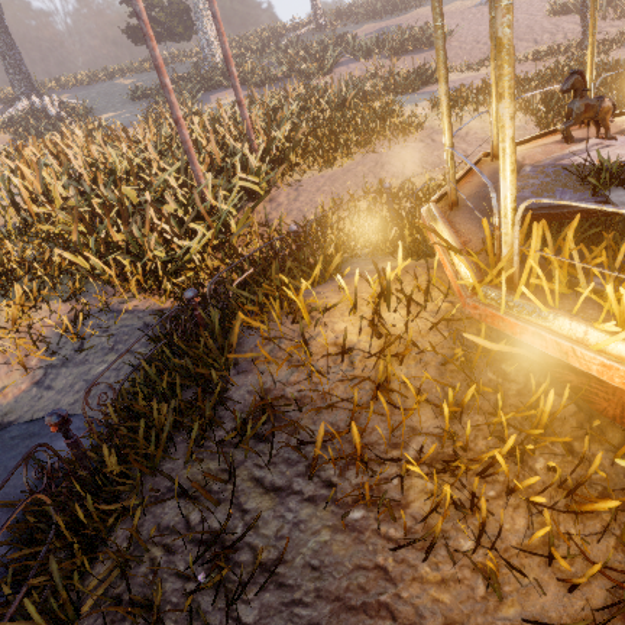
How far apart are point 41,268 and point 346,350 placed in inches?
251

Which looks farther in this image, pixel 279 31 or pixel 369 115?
pixel 279 31

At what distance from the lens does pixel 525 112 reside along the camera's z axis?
10512mm

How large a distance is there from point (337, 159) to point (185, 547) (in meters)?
8.82

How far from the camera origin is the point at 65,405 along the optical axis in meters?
6.60

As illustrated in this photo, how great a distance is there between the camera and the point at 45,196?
380 inches

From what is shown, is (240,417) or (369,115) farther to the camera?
(369,115)

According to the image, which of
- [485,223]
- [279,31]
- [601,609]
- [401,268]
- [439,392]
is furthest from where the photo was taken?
[279,31]

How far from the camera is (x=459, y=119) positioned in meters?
10.9

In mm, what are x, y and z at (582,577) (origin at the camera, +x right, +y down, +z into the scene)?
(1334, 1312, 2110)

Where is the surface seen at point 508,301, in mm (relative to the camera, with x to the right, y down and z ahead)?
(1266, -69, 2839)

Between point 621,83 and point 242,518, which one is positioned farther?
point 621,83

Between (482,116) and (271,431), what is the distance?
1028cm

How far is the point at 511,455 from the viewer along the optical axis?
2873mm

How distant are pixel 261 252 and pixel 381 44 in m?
23.1

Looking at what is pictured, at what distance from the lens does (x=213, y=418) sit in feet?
12.5

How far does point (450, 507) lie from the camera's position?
9.26 ft

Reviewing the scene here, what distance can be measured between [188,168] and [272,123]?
11.2ft

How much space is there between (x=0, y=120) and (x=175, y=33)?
1240cm

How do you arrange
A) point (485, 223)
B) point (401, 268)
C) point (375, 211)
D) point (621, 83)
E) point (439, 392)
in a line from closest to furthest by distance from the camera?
point (485, 223), point (439, 392), point (401, 268), point (375, 211), point (621, 83)

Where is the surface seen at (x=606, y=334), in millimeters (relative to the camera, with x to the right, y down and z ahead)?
(1565, 119, 2277)

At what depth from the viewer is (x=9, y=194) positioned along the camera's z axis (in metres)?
10.1

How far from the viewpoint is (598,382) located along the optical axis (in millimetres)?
2881
